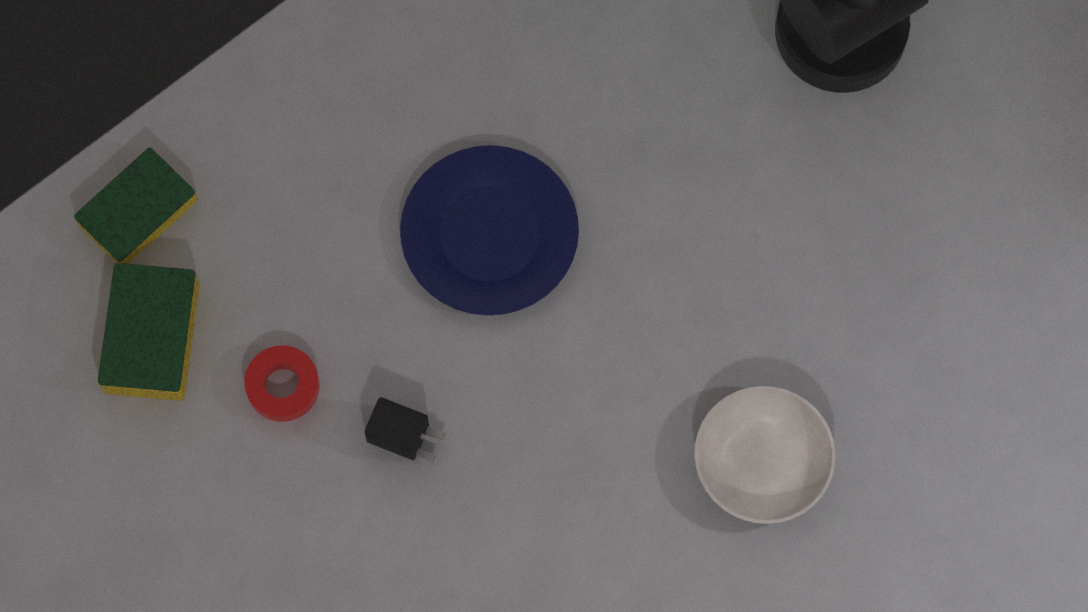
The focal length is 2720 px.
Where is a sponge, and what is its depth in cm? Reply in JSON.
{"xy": [136, 207], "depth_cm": 250.2}
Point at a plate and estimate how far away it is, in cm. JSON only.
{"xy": [489, 230], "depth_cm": 252.0}
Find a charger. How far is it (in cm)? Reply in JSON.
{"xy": [401, 430], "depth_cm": 242.5}
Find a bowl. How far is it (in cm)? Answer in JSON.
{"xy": [765, 455], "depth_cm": 246.1}
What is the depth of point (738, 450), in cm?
246.2
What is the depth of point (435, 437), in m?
2.46
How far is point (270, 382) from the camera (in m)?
2.48
